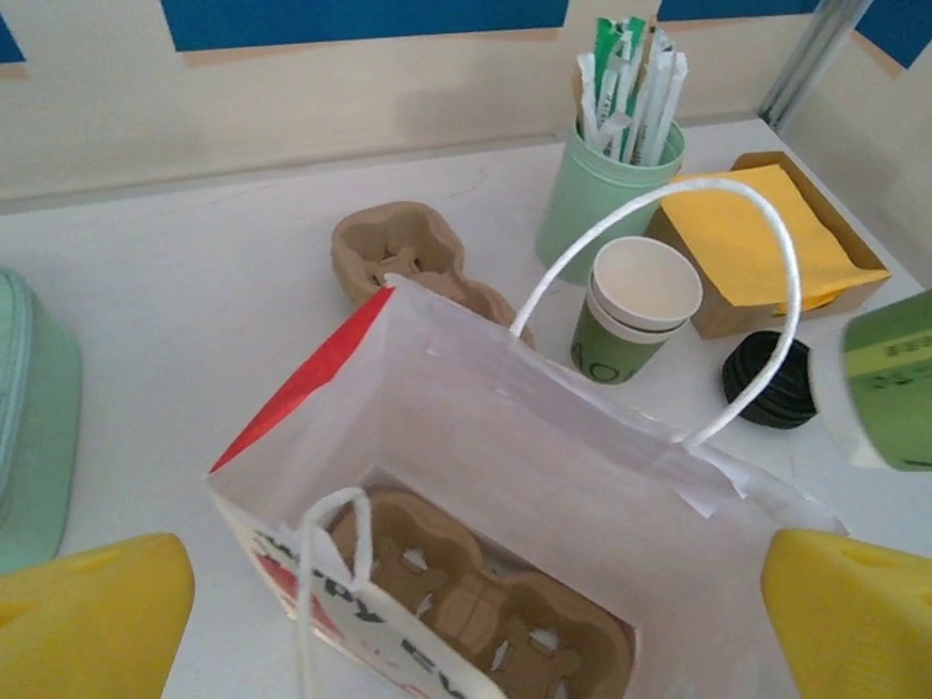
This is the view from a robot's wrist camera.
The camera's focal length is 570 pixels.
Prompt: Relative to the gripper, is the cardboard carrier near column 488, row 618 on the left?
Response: No.

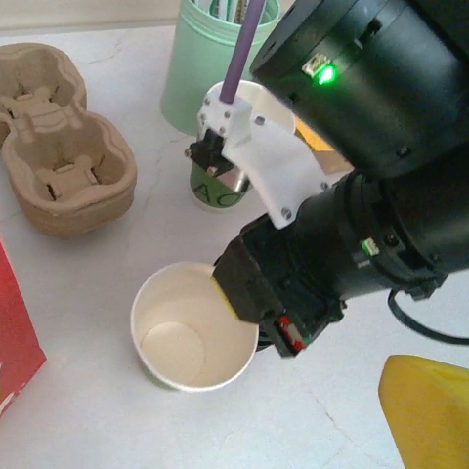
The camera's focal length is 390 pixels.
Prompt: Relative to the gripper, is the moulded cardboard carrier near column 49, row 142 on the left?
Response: Yes.

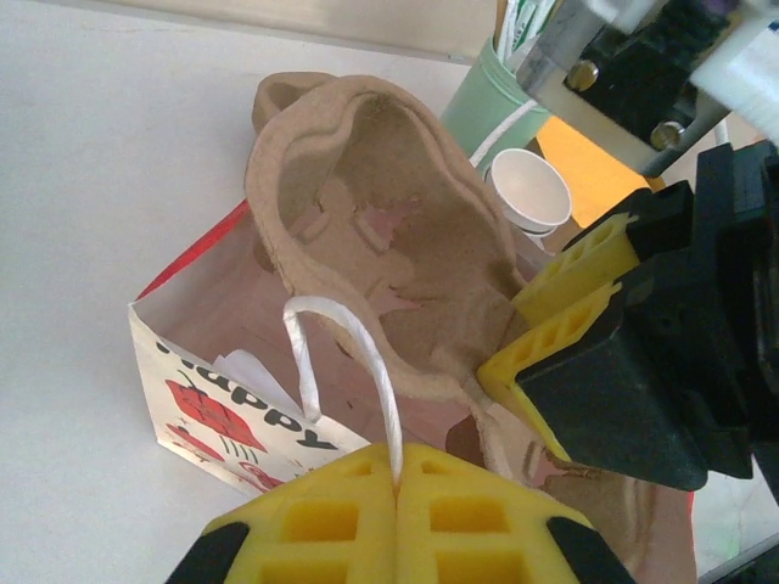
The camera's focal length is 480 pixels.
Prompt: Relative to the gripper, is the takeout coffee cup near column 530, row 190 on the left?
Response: No.

